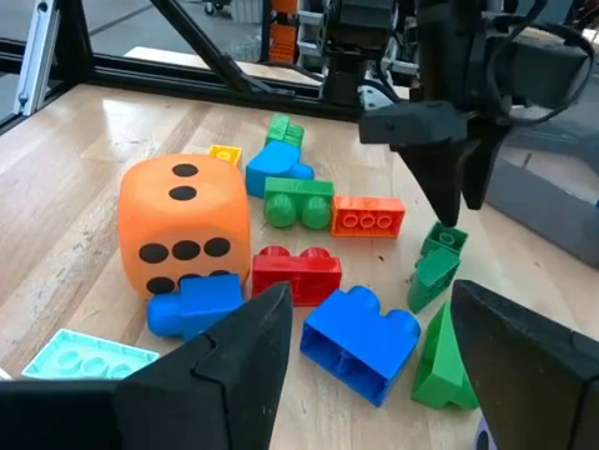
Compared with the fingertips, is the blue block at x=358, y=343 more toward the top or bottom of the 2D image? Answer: bottom
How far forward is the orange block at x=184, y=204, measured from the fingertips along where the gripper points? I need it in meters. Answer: 0.141 meters
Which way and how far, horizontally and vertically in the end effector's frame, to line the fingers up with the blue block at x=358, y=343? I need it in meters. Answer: 0.006 meters right, then 0.097 meters down
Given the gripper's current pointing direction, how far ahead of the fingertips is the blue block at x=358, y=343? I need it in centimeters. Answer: 11.0 centimeters
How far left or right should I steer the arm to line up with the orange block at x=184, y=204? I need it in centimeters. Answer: 10.1 centimeters left
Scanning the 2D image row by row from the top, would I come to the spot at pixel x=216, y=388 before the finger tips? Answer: no
